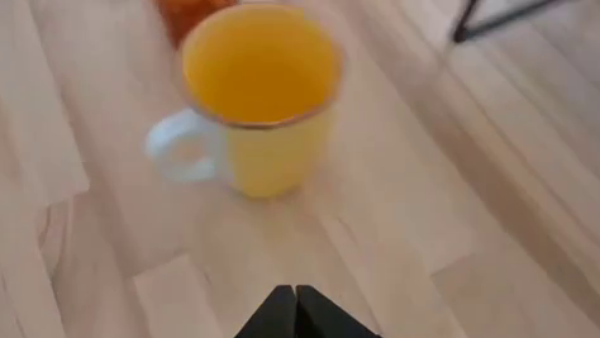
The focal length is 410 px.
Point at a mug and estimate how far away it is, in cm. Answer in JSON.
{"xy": [261, 56], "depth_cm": 24.5}
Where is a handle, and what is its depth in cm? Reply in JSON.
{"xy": [182, 125], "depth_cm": 22.1}
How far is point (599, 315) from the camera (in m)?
0.259
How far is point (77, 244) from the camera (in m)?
0.285
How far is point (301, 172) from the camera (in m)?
0.268
